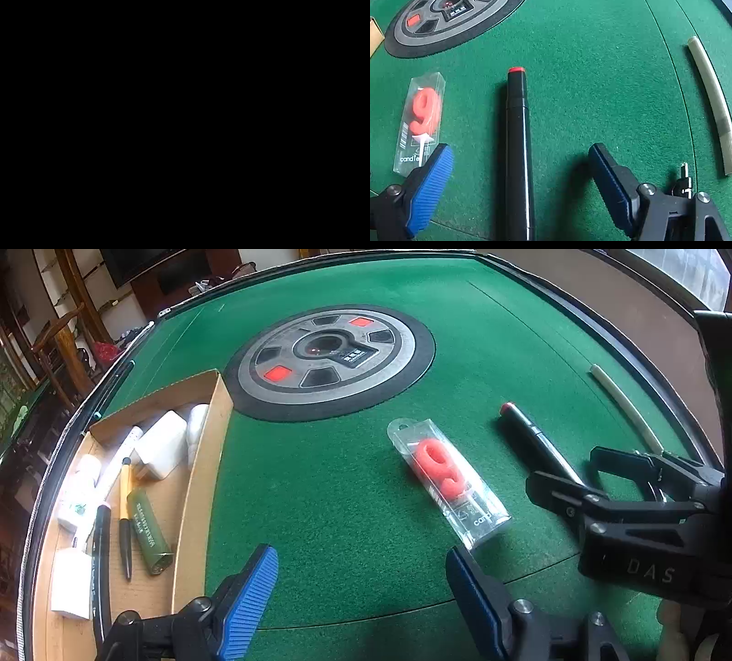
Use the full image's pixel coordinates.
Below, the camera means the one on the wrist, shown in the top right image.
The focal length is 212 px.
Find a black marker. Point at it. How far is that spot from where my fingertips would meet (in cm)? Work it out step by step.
Where the fingertips would meet: at (522, 147), depth ≈ 12.9 cm
Black marker: at (519, 160), depth ≈ 11.5 cm
Ahead = object depth − fingertip depth = 11.5 − 12.9 = -1.4 cm
Right of the fingertips ≈ -0.2 cm
Down from the fingertips ≈ 0.4 cm
Total distance = √(ahead² + right² + down²) = √((-1.4)² + (-0.2)² + 0.4²) = 1.5 cm
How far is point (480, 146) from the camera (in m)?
0.14
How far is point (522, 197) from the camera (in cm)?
10.2
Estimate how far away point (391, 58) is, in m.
0.23
